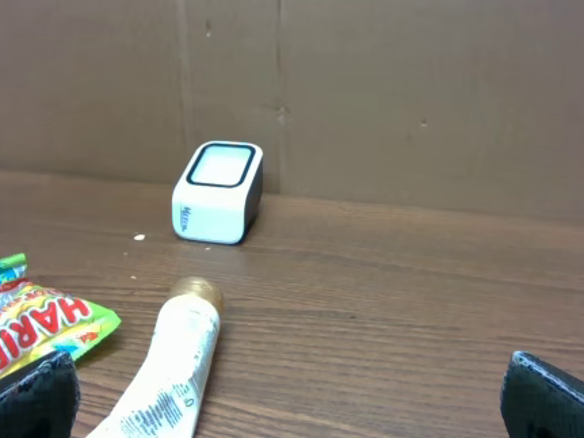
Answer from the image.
Now determine: the spot at pixel 400,374 or the spot at pixel 86,259, which is farther from the camera?

The spot at pixel 86,259.

Now determine: the spot at pixel 500,147 or the spot at pixel 75,324, which is farther from the camera?

The spot at pixel 500,147.

Now determine: the spot at pixel 172,403 or the spot at pixel 142,94, which is farther from the camera?

The spot at pixel 142,94.

How far off is the spot at pixel 277,411 from whoever took this picture?

30.8 centimetres.

Could you tell me how far apart the spot at pixel 172,403 and the spot at pixel 500,147 really are?

49.8 centimetres.

I'd like to know the distance between the spot at pixel 86,259 and the spot at pixel 400,374.

35.2 centimetres.

Straight-line distance, the spot at pixel 142,94 to the spot at pixel 75,324?

40.0 centimetres.

